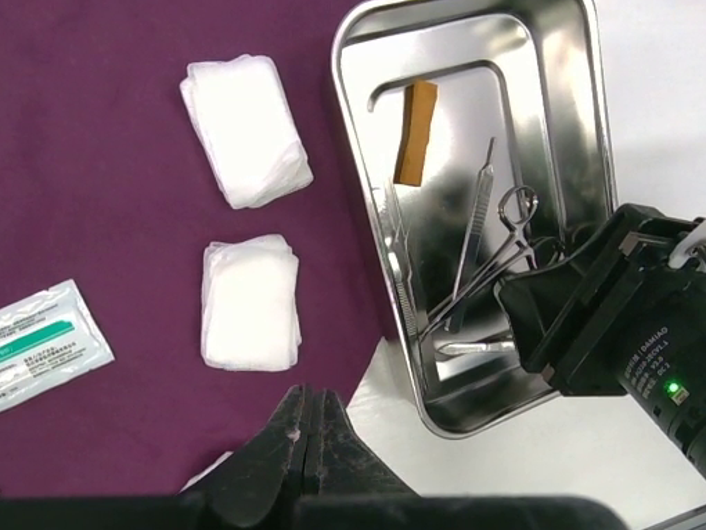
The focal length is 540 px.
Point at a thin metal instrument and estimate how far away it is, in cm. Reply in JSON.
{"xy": [472, 241], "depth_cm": 34.5}
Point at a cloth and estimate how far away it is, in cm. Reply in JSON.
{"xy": [236, 98], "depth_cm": 27.5}
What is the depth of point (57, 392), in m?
0.29
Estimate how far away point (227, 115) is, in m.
0.27
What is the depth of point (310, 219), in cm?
31.3
